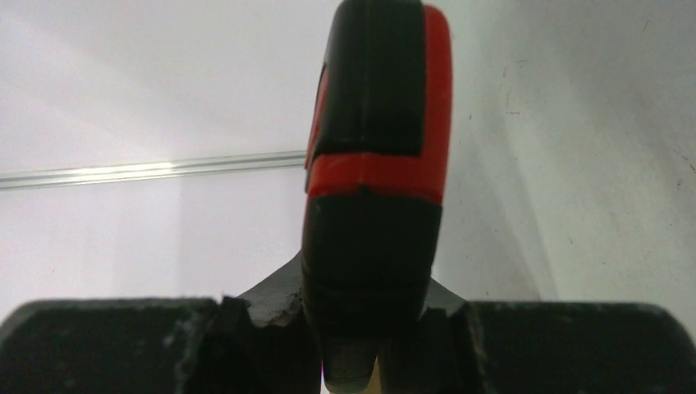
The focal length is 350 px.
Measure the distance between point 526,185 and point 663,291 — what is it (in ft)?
0.29

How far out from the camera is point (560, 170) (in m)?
0.17

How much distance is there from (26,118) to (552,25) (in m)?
0.80

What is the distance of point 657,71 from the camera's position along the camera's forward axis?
0.394 ft

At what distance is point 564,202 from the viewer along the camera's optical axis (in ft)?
0.56

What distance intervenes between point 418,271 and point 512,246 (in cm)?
19.7

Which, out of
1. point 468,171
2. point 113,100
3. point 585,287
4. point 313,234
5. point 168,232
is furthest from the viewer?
point 168,232

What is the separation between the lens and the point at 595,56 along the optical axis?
0.478 feet

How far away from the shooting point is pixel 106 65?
1.684 feet

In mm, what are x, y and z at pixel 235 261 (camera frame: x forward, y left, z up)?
(793, 259, -144)

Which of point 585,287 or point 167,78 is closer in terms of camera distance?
point 585,287

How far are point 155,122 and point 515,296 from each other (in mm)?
685

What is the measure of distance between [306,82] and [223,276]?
460 millimetres

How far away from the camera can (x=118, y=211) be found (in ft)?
2.67

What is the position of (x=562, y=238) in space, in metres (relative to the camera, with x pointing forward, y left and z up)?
(0.175, -0.106, -0.020)

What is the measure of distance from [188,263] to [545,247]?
767 millimetres

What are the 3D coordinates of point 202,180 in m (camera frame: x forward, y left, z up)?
(0.851, 0.360, 0.040)

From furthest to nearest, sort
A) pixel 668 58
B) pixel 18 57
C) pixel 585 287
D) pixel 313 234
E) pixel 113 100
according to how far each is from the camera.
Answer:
pixel 113 100 → pixel 18 57 → pixel 585 287 → pixel 668 58 → pixel 313 234

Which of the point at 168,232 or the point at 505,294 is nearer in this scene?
the point at 505,294

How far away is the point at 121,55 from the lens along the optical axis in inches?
19.66

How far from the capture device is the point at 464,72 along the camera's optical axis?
10.70 inches

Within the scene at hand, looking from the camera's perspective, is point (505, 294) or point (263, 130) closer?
point (505, 294)

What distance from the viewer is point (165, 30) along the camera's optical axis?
1.537 ft
